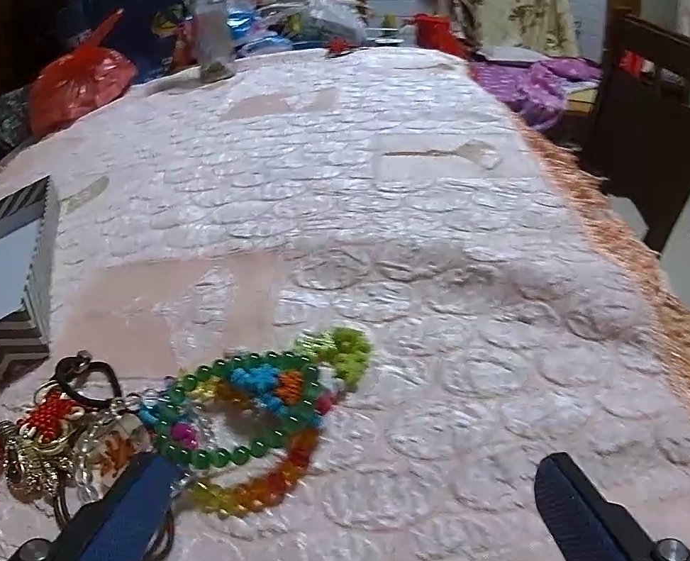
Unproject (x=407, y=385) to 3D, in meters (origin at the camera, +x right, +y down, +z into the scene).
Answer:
(0.027, 0.046, 0.186)

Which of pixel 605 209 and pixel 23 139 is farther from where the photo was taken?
pixel 23 139

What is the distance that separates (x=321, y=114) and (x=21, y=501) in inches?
18.38

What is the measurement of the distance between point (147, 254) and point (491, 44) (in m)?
2.96

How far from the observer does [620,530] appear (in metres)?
0.06

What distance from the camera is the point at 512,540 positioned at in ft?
0.42

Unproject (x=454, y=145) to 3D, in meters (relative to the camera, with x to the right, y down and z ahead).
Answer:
(0.103, -0.130, 0.393)

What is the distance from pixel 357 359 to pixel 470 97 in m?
0.46

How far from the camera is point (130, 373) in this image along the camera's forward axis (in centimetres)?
20.0

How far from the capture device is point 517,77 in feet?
6.47

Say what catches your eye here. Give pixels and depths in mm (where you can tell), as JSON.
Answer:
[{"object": "dark chair", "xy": [660, 113], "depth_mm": 651}, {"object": "bracelets", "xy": [257, 418]}]

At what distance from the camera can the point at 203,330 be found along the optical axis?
22.1 cm

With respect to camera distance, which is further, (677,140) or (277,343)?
(677,140)

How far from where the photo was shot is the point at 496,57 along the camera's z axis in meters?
2.27

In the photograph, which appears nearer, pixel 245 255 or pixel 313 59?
pixel 245 255

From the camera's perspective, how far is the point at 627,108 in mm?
752

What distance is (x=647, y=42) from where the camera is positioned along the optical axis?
26.59 inches

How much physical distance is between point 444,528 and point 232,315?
0.494ft
